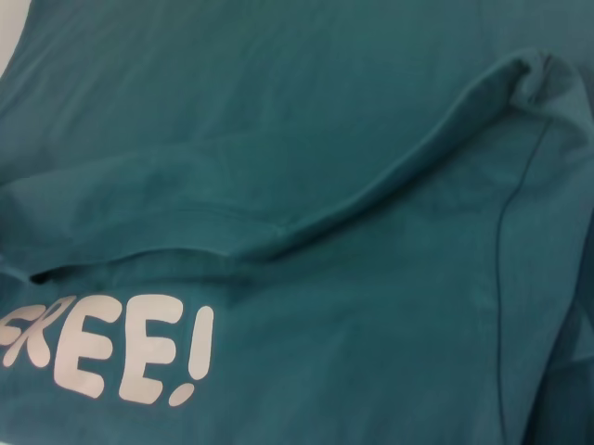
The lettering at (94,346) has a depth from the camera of 12.6 inches.
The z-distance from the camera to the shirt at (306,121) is 13.2 inches.
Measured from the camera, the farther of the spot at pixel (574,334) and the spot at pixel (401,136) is the spot at pixel (401,136).
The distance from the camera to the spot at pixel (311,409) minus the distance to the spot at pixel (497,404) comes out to 1.3 inches.
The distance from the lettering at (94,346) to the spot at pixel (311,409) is 5.7 inches.
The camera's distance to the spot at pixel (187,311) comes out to 11.9 inches.
